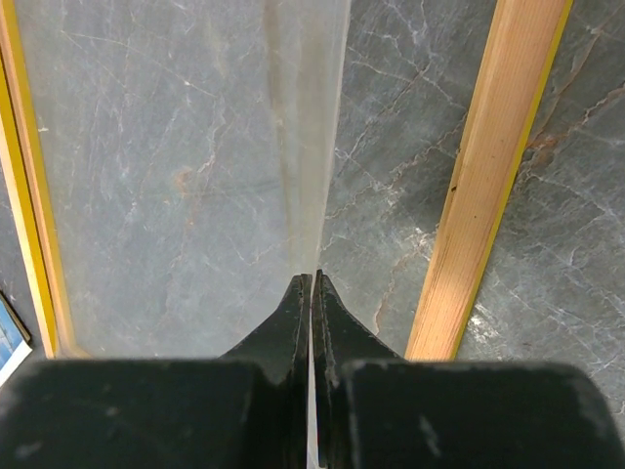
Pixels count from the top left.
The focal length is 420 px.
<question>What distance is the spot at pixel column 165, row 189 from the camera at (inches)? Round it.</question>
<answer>10</answer>
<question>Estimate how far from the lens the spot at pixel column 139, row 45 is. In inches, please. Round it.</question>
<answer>9</answer>
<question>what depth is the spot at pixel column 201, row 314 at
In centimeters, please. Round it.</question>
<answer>27</answer>
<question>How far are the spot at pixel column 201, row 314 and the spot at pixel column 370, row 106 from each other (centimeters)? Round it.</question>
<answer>17</answer>
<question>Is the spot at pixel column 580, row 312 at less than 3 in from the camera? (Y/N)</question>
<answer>N</answer>
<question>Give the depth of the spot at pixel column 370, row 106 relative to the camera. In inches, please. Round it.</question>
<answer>7</answer>
